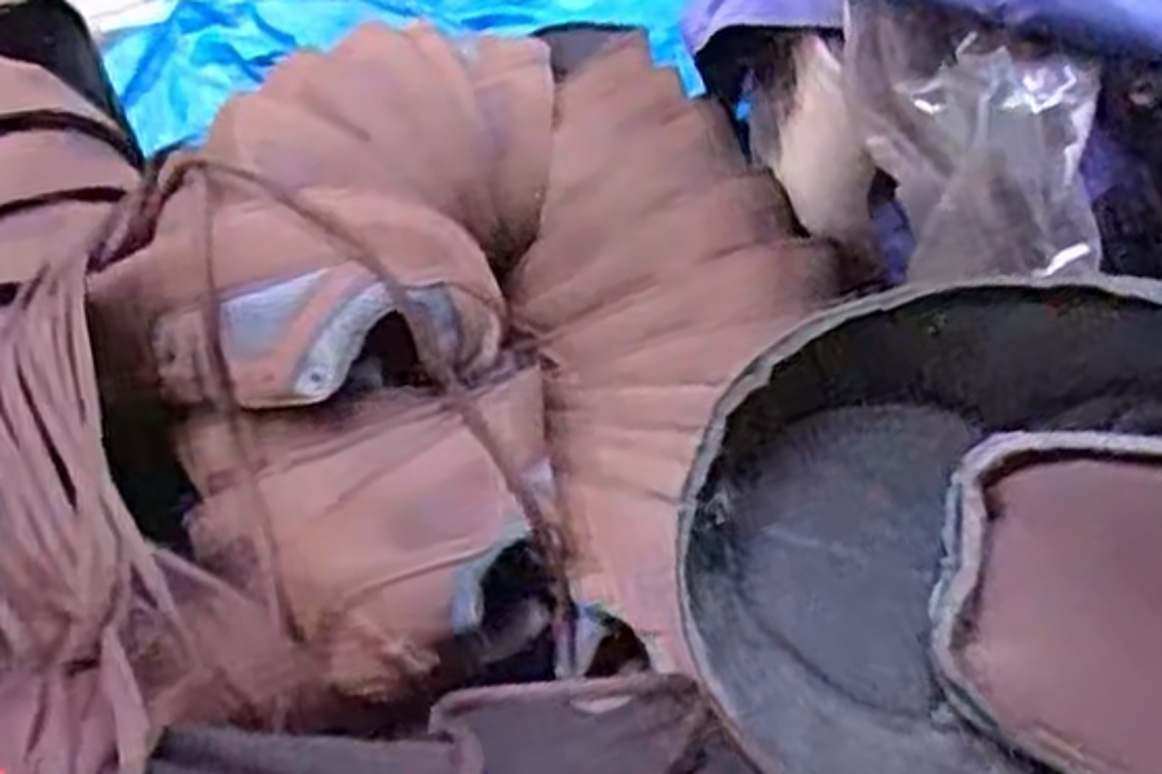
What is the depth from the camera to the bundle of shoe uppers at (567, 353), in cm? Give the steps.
Edge pixels: (88, 289), (840, 289)
True size parallel to the image plane ≈ 35.3 cm
Size in pixels = 840 - 88 = 752 px
Focal length ≈ 1420 px
Distance = focal length · true size / size in pixels = 1420 · 35.3 / 752 = 66.7 cm
